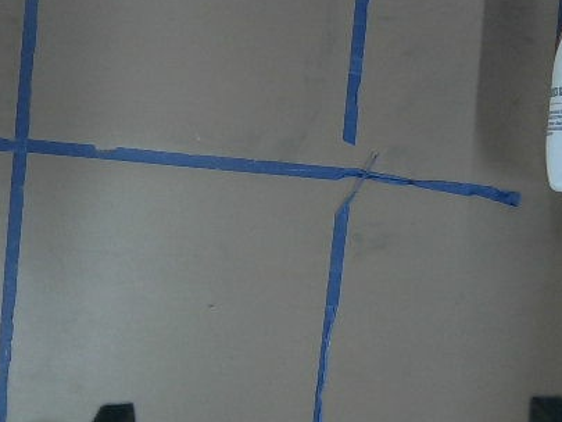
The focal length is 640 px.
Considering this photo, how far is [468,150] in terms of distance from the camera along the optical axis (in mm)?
493

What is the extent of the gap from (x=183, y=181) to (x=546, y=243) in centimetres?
28.4

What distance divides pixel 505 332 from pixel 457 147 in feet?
0.492

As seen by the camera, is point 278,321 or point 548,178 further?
point 278,321

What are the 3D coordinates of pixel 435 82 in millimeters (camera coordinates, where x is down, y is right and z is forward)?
(-97, 117, 486)

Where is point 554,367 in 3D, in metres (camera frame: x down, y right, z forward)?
(0.123, 0.215, 0.514)

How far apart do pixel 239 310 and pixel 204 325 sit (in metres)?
0.029

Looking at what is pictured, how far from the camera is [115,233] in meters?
0.487

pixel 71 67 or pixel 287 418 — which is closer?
pixel 71 67

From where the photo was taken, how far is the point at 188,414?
1.657 feet

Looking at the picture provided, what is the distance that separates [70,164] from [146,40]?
10.8 centimetres

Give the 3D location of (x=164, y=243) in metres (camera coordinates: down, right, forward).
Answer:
(0.025, -0.088, 0.490)

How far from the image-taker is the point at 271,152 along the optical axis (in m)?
0.485

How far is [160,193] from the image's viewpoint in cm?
48.5

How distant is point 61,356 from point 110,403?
0.052m

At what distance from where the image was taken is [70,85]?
47.4 cm

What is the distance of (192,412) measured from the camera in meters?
0.505

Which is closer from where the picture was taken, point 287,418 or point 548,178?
point 548,178

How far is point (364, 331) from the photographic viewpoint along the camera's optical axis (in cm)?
50.4

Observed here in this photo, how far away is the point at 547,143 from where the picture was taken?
18.24 inches

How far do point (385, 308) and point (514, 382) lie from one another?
0.391 feet
